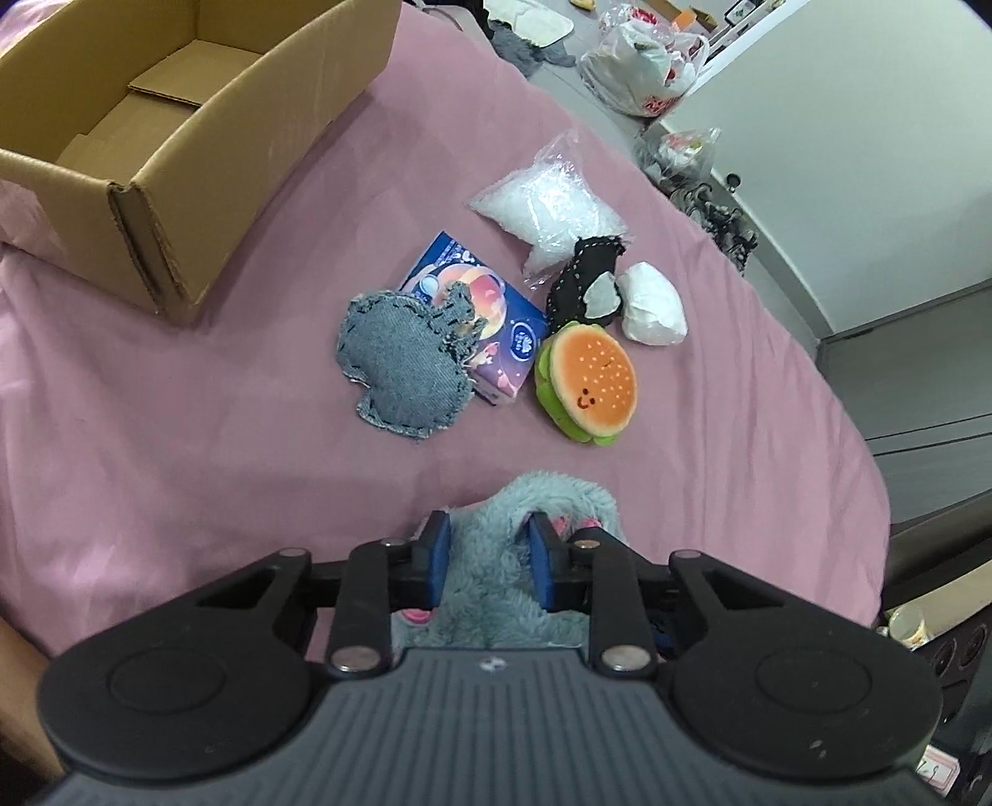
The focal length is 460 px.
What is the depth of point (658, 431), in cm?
25.7
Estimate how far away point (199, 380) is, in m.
0.161
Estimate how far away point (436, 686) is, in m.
0.055
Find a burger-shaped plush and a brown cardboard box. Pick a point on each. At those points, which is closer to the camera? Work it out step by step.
Burger-shaped plush: pixel (587, 382), depth ≈ 21.0 cm
Brown cardboard box: pixel (153, 124), depth ≈ 16.4 cm
Compare the depths: 16.4 < 21.0
Closer: brown cardboard box
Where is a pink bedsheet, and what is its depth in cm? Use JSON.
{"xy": [163, 457], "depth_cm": 14.3}
